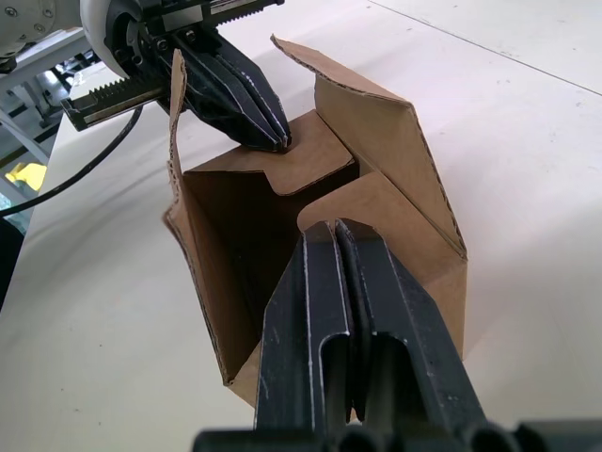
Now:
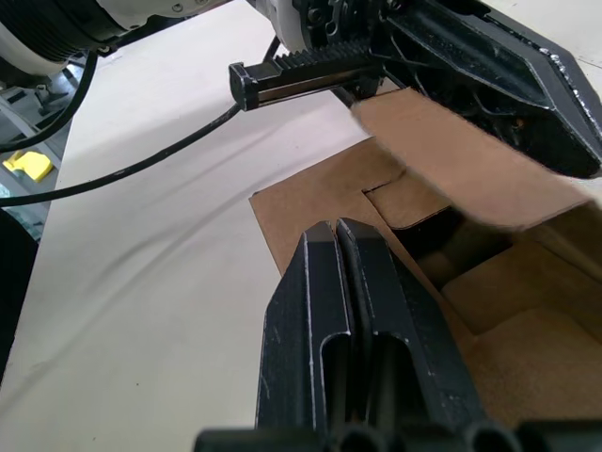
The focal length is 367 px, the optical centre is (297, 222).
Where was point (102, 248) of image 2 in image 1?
[79, 238]
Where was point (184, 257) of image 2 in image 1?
[151, 242]
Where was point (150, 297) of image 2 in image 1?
[119, 278]
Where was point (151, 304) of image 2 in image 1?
[119, 284]
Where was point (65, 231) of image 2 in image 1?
[48, 225]
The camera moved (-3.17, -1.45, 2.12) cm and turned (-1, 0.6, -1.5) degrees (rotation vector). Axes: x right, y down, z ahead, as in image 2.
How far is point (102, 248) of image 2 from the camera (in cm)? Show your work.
Match in image 1: (79, 238)
Lens distortion: small
Corrected for the turn = (79, 238) rotated by (1, -0.6, 1.5) degrees = (74, 226)
Parallax in x = 74 - 102 = -28 px
Pixels from centre = 74 - 297 = -223 px
Depth = (focal length × move right - pixels from centre × move ahead) / parallax = (367 × (-3.17) - (-223) × 2.12) / (-28) = (-1163.39 - (-472.76)) / (-28) = -690.63 / (-28) = 24.7 cm
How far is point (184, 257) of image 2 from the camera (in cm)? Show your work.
Match in image 1: (151, 242)
Lens distortion: small
Corrected for the turn = (151, 242) rotated by (1, -0.6, 1.5) degrees = (146, 232)
Parallax in x = 146 - 184 = -38 px
Pixels from centre = 146 - 297 = -151 px
Depth = (focal length × move right - pixels from centre × move ahead) / parallax = (367 × (-3.17) - (-151) × 2.12) / (-38) = (-1163.39 - (-320.12)) / (-38) = -843.27 / (-38) = 22.2 cm
